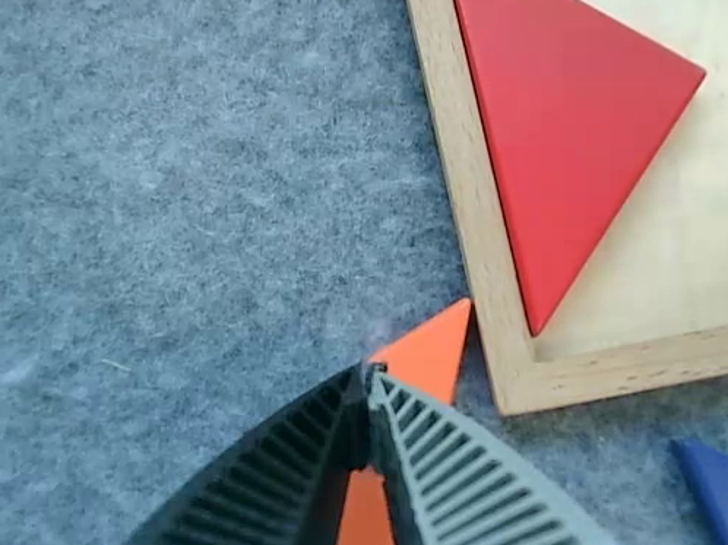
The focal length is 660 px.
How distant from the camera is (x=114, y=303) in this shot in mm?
151

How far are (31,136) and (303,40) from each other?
0.224 feet

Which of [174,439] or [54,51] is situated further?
[54,51]

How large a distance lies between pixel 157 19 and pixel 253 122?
3.7 centimetres

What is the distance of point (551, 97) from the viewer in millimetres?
140

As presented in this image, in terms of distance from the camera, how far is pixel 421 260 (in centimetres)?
14.6

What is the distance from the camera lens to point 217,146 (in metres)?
0.156

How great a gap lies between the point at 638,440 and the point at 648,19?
3.71 inches

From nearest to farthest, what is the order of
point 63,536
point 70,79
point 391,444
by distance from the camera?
point 391,444 → point 63,536 → point 70,79

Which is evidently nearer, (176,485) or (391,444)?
(391,444)

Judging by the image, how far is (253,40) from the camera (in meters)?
0.161

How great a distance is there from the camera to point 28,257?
15.6 cm

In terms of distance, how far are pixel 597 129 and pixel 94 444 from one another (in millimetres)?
126

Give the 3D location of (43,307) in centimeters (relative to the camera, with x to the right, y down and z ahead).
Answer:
(-7.2, 0.8, 15.3)

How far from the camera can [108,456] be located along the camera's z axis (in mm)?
144

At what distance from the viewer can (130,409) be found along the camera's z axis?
0.478 feet

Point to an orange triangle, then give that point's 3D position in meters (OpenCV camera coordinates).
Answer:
(429,352), at (0.013, 0.016, 0.133)

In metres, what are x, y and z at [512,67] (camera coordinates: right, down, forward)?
(0.032, -0.044, 0.142)
